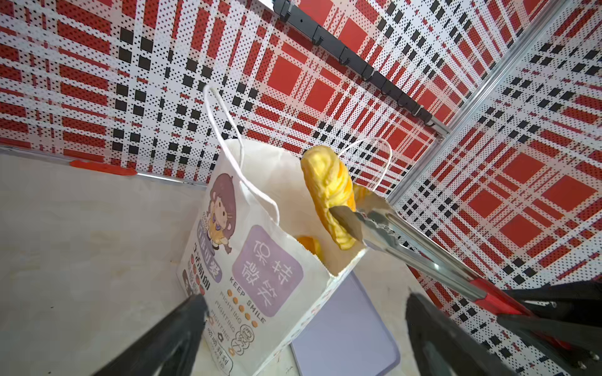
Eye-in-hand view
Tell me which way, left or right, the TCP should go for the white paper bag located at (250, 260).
left
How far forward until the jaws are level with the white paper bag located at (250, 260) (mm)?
121
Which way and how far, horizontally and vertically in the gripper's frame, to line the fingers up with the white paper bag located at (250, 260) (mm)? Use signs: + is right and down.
(-60, 93)
